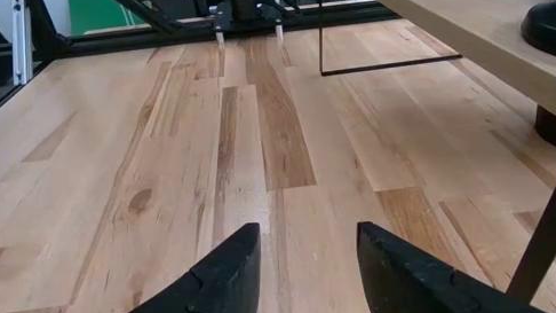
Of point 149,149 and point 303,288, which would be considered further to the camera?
point 149,149

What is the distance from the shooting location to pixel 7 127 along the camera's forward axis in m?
0.470

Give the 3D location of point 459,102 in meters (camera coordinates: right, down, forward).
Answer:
(0.205, -0.061, 0.421)

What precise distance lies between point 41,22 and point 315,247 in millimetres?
656

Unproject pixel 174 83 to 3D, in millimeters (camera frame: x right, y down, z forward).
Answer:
(-149, -105, 539)

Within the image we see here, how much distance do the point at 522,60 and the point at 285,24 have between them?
607 millimetres

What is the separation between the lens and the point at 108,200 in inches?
12.99

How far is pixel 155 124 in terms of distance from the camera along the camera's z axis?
44.1 centimetres

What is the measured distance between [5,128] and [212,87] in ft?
0.869

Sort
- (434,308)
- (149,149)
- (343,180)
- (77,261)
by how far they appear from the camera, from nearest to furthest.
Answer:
1. (434,308)
2. (77,261)
3. (343,180)
4. (149,149)

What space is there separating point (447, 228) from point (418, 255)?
209 millimetres

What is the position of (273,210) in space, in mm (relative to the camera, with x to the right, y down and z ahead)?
(-3, 44, 299)

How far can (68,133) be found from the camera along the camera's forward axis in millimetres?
441

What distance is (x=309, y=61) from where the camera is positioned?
56.5cm

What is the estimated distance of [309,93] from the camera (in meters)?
0.472

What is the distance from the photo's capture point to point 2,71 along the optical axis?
2.186 feet

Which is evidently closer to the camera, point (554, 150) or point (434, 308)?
point (434, 308)

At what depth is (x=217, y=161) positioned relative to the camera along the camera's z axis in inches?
14.36

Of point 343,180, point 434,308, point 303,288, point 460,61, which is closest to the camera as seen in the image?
point 434,308

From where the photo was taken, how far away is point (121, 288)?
0.816 feet

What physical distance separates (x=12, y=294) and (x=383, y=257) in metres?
0.278

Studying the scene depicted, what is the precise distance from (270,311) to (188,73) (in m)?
0.424
